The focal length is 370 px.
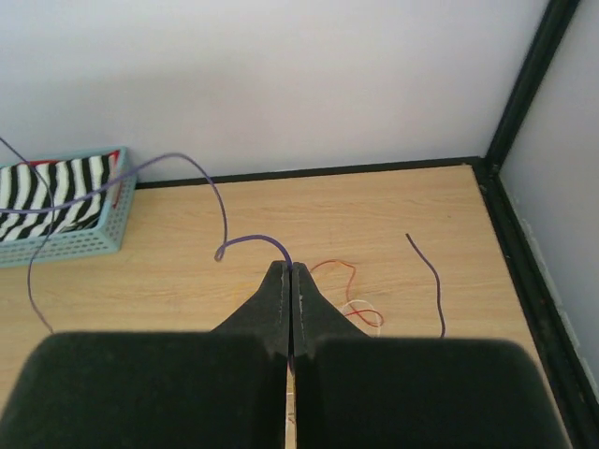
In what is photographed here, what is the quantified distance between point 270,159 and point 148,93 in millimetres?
250

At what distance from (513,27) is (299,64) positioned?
0.32m

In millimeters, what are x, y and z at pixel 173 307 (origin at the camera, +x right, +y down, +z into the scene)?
(-207, 135, 595)

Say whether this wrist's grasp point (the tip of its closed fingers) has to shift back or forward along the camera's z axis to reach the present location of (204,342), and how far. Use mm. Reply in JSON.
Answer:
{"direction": "back", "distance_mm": 115}

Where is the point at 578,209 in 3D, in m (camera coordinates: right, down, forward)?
(0.379, -0.020, 0.495)

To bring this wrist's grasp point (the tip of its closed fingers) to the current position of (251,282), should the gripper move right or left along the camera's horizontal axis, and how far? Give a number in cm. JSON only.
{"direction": "left", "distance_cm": 7.6}

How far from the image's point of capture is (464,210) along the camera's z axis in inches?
24.77

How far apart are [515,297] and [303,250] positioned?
1.080 ft

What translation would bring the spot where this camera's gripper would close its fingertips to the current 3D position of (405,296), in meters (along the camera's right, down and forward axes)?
(0.164, 0.092, 0.406)

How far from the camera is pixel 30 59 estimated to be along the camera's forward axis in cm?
57.0

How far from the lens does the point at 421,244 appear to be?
23.73 inches

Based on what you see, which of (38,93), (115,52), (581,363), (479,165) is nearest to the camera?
(581,363)

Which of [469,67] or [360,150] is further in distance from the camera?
[360,150]

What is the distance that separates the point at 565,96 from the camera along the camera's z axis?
0.51 metres

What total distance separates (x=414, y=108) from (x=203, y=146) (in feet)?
1.30

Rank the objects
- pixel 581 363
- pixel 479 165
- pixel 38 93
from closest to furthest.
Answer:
pixel 581 363 → pixel 38 93 → pixel 479 165

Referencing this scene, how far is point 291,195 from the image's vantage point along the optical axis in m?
0.70

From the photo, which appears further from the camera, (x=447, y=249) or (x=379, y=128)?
(x=379, y=128)

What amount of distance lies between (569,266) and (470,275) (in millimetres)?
136

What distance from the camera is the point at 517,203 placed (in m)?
0.67

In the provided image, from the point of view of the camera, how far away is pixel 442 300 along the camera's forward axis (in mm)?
544

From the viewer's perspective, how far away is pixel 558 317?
1.781 ft

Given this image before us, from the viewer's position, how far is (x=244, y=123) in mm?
670

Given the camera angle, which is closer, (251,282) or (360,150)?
(251,282)

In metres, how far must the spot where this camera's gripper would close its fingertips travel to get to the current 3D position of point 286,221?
0.52

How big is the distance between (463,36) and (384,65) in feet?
0.39

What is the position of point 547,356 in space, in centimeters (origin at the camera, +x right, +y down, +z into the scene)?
(34.6, 18.7, 50.7)
